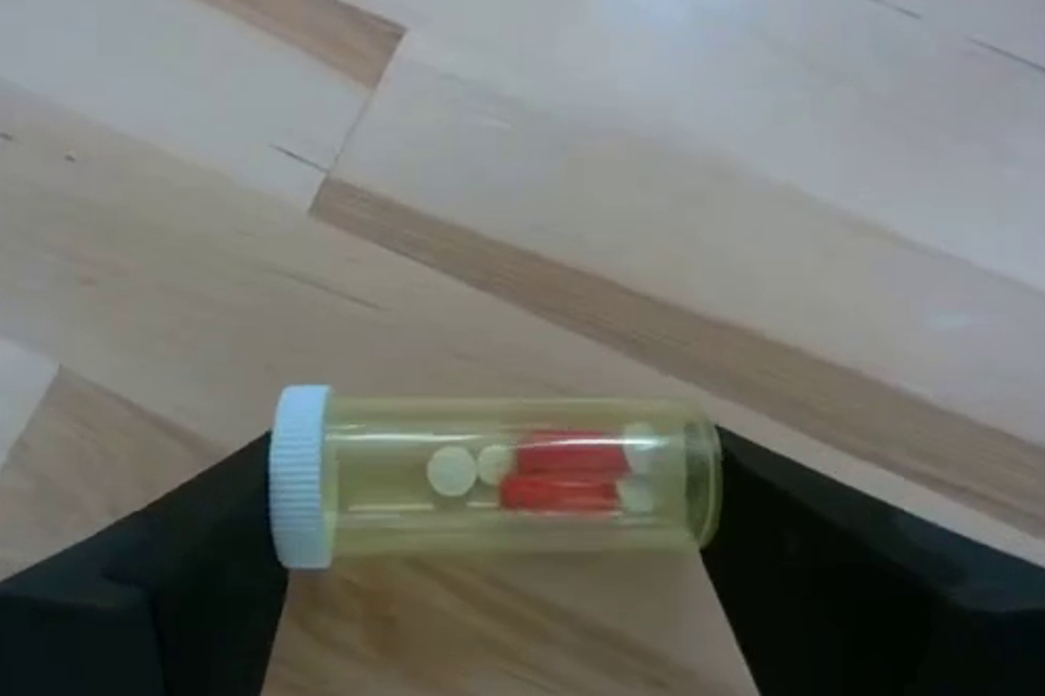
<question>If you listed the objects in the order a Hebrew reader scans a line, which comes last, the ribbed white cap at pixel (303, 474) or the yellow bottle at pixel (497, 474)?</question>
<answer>the ribbed white cap</answer>
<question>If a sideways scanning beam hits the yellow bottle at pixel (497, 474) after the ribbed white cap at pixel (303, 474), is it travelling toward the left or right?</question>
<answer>right</answer>
